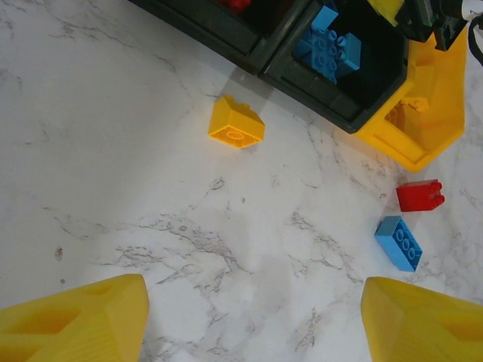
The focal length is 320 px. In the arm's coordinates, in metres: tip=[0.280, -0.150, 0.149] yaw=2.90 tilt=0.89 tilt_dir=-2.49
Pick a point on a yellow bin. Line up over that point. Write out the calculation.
Yellow bin: at (420, 120)
Going straight down, the gripper lands at: (123, 259)
Error right in the image ≈ 0.319 m
Error up in the image ≈ 0.155 m
Image right, in the arm's axes = (cos(yaw), sin(yaw)) = (cos(2.90), sin(2.90)) = (-0.971, 0.239)
Image up, in the arm's axes = (-sin(yaw), cos(yaw)) = (-0.239, -0.971)
Move = error right · image right + error up · image up = 0.319 · (-0.971, 0.239) + 0.155 · (-0.239, -0.971) = (-0.347, -0.074) m
New position = tip + move = (0.280, -0.150) + (-0.347, -0.074) = (-0.067, -0.224) m
Length of the move = √((-0.347)² + (-0.074)²) = 0.355 m
Already lined up (within 0.02 m)? 0.355 ≥ 0.02, so no
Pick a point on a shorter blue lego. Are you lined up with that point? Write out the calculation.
Shorter blue lego: at (393, 235)
Going straight down, the gripper lands at: (123, 259)
Error right in the image ≈ 0.281 m
Error up in the image ≈ 0.019 m
Image right, in the arm's axes = (cos(yaw), sin(yaw)) = (cos(2.90), sin(2.90)) = (-0.971, 0.239)
Image up, in the arm's axes = (-sin(yaw), cos(yaw)) = (-0.239, -0.971)
Move = error right · image right + error up · image up = 0.281 · (-0.971, 0.239) + 0.019 · (-0.239, -0.971) = (-0.277, 0.049) m
New position = tip + move = (0.280, -0.150) + (-0.277, 0.049) = (0.003, -0.101) m
Length of the move = √((-0.277)² + 0.049²) = 0.281 m
Lined up (within 0.02 m)? 0.281 ≥ 0.02, so no
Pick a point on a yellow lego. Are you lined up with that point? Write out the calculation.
Yellow lego: at (235, 125)
Going straight down, the gripper lands at: (123, 259)
Error right in the image ≈ 0.062 m
Error up in the image ≈ 0.095 m
Image right, in the arm's axes = (cos(yaw), sin(yaw)) = (cos(2.90), sin(2.90)) = (-0.971, 0.239)
Image up, in the arm's axes = (-sin(yaw), cos(yaw)) = (-0.239, -0.971)
Move = error right · image right + error up · image up = 0.062 · (-0.971, 0.239) + 0.095 · (-0.239, -0.971) = (-0.083, -0.077) m
New position = tip + move = (0.280, -0.150) + (-0.083, -0.077) = (0.197, -0.227) m
Length of the move = √((-0.083)² + (-0.077)²) = 0.113 m
Lined up (within 0.02 m)? 0.113 ≥ 0.02, so no
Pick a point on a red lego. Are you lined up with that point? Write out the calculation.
Red lego: at (422, 196)
Going straight down, the gripper lands at: (123, 259)
Error right in the image ≈ 0.326 m
Error up in the image ≈ 0.065 m
Image right, in the arm's axes = (cos(yaw), sin(yaw)) = (cos(2.90), sin(2.90)) = (-0.971, 0.239)
Image up, in the arm's axes = (-sin(yaw), cos(yaw)) = (-0.239, -0.971)
Move = error right · image right + error up · image up = 0.326 · (-0.971, 0.239) + 0.065 · (-0.239, -0.971) = (-0.332, 0.015) m
New position = tip + move = (0.280, -0.150) + (-0.332, 0.015) = (-0.052, -0.135) m
Length of the move = √((-0.332)² + 0.015²) = 0.332 m
Lined up (within 0.02 m)? 0.332 ≥ 0.02, so no
